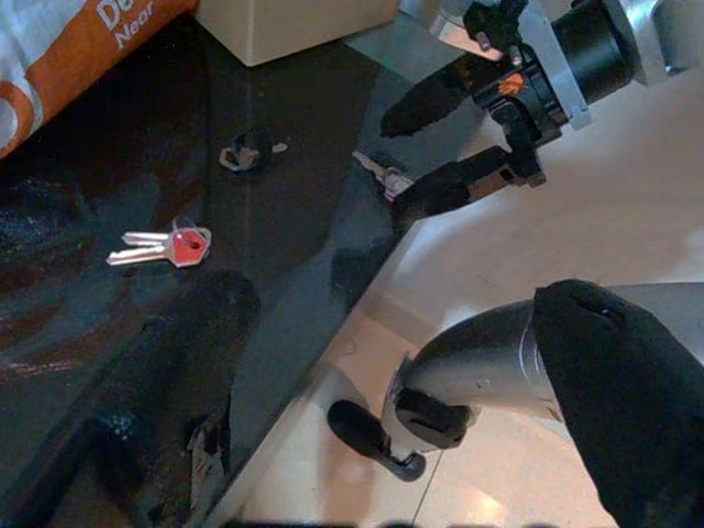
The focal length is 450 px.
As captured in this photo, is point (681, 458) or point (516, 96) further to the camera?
point (516, 96)

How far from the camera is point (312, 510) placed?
2.365ft

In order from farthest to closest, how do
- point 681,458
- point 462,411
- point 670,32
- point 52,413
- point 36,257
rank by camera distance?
point 462,411, point 36,257, point 52,413, point 670,32, point 681,458

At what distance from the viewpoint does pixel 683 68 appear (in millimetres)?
185

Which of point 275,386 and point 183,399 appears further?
point 275,386

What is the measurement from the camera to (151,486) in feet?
0.202

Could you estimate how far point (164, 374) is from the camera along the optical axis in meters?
0.064

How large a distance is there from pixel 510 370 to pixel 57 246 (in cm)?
31.4

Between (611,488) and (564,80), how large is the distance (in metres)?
0.188

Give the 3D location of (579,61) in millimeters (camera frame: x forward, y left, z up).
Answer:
(203, -106, 97)

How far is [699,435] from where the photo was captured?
0.197ft

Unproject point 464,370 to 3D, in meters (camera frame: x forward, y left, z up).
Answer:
(0.395, -0.101, -0.091)

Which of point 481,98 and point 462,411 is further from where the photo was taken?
point 462,411

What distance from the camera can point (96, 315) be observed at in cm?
23.3

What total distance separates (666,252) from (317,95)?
0.452m

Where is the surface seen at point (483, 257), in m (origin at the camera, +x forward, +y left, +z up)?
(0.685, -0.205, 0.016)

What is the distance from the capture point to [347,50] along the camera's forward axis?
0.394 m

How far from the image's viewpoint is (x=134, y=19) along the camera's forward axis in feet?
0.912

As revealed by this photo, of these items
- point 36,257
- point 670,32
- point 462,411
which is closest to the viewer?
point 670,32

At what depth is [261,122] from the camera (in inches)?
12.77

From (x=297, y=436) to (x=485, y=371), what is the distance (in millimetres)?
489

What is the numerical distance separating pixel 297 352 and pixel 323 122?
18.2 centimetres

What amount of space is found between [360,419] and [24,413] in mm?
643
